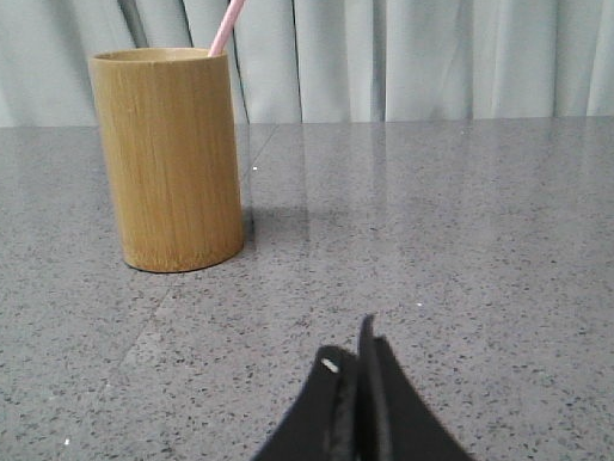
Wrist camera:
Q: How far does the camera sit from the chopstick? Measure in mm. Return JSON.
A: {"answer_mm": 367}
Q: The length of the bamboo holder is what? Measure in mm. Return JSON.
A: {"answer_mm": 149}
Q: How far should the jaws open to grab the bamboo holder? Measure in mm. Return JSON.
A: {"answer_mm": 78}
